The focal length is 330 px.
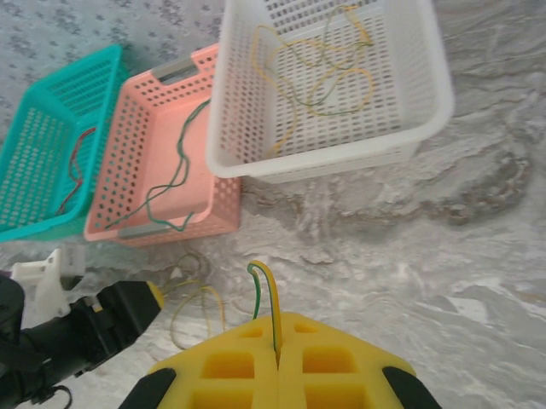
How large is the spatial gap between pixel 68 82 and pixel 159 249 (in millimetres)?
422

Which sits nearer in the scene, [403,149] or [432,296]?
[432,296]

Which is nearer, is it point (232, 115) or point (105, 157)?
point (232, 115)

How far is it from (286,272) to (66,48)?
59.9cm

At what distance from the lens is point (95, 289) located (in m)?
0.522

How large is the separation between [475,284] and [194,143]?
1.461 feet

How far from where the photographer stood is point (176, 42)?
62.8cm

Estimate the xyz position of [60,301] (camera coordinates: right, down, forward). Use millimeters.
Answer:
(-207, 93, 320)

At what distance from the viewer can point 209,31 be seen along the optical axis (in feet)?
2.015

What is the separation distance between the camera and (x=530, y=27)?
405mm

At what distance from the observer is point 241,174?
1.181 ft

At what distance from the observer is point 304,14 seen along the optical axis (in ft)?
1.739

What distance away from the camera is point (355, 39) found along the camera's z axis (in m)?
0.503

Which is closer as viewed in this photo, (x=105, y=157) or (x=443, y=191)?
(x=443, y=191)

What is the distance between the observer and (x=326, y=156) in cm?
32.4

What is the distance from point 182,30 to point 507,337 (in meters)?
0.659

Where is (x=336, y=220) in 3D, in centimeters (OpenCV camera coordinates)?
(7.6, 1.9, 40.7)

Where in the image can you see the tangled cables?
(275, 305)
